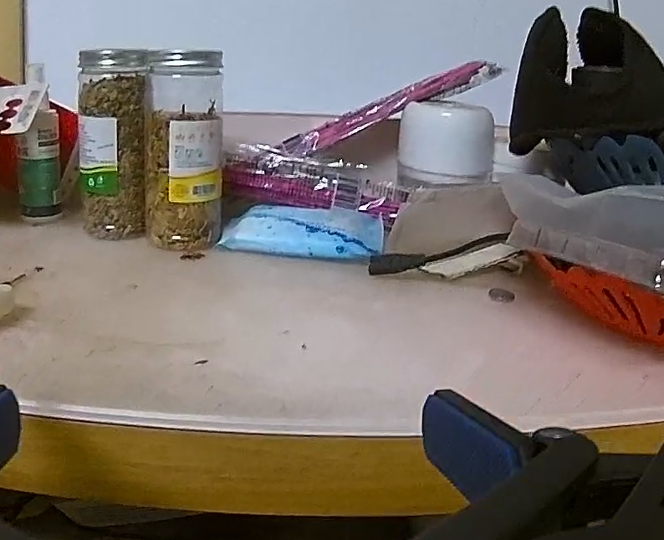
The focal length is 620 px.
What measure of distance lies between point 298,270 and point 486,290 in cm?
13.5

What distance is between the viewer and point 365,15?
2.009 ft

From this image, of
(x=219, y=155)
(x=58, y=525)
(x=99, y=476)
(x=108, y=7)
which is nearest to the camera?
(x=99, y=476)

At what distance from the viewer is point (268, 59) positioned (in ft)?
2.031

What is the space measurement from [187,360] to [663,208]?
266 millimetres

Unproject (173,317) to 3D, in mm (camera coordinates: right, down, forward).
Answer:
(-93, 28, 359)

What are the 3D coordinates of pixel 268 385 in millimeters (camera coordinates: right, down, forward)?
(-30, 56, 298)

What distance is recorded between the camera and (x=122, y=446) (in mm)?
266

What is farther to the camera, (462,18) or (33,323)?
(462,18)

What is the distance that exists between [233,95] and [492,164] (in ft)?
0.899

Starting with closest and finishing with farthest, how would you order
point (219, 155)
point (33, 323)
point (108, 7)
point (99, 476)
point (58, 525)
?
point (99, 476), point (33, 323), point (58, 525), point (219, 155), point (108, 7)

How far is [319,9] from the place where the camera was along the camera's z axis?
1.992 feet

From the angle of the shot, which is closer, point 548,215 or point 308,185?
point 548,215

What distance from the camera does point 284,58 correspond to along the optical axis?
621 mm

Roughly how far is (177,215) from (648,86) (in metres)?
0.351

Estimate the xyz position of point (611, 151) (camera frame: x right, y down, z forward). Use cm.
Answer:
(17.7, -7.0, 35.8)

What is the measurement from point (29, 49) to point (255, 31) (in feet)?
0.814

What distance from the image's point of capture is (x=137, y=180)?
0.475m

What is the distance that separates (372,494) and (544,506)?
22.6cm

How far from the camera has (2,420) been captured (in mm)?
109

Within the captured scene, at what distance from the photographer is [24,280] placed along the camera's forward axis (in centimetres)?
38.7

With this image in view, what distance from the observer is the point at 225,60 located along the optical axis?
0.615m

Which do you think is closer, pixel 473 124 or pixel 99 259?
pixel 99 259
